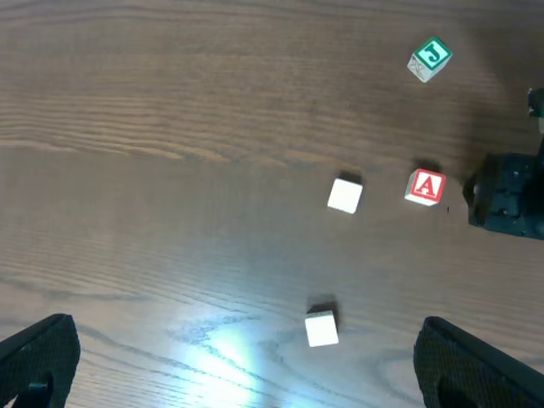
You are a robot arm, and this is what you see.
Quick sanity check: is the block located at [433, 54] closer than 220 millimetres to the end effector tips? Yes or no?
no

